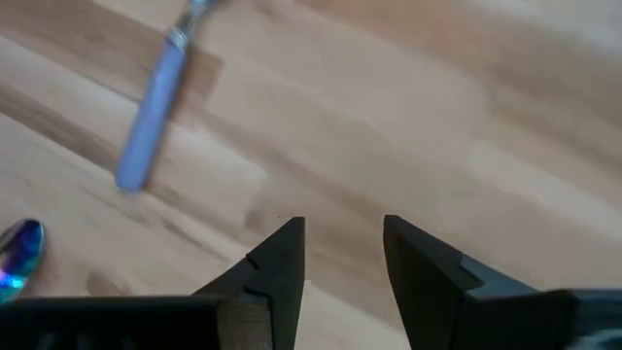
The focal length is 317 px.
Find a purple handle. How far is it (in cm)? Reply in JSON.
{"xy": [155, 111], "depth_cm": 18.0}
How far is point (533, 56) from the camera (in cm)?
15.4
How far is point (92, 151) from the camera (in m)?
0.19
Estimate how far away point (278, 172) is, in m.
0.17
